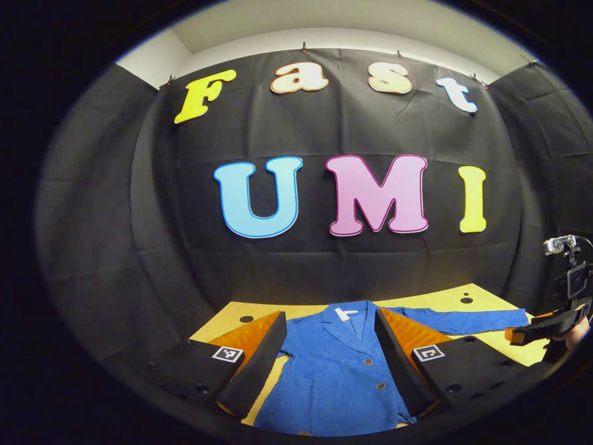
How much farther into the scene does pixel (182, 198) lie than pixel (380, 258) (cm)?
It's 13.1 centimetres deeper.

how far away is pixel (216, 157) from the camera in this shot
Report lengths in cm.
The depth is 69.5 centimetres.

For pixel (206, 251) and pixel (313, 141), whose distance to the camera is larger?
Pixel (206, 251) is deeper.

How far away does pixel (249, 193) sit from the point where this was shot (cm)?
I'd say 68.0 centimetres.

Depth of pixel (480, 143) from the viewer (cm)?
It's about 46.0 centimetres away.

